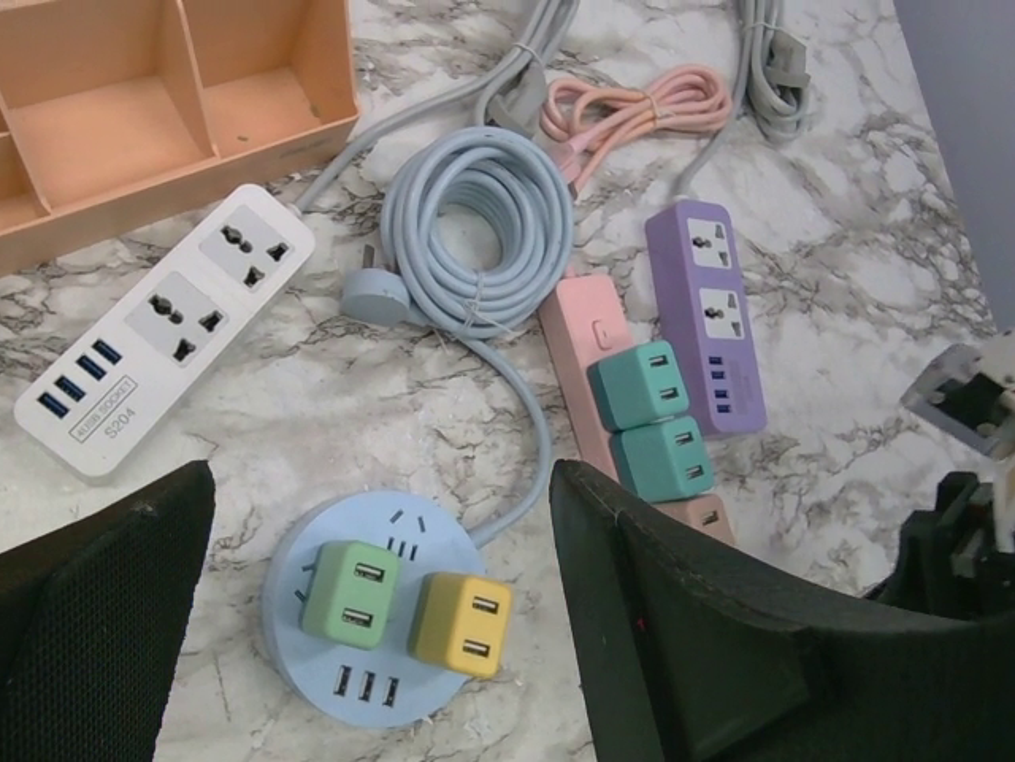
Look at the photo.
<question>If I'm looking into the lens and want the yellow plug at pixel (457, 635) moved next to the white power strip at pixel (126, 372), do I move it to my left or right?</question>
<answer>right</answer>
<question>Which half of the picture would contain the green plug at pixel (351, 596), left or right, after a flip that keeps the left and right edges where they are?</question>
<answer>left</answer>
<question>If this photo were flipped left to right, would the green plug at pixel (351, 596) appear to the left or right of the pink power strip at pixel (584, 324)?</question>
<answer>right</answer>
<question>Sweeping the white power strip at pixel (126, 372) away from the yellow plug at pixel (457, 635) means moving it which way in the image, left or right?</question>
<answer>left</answer>
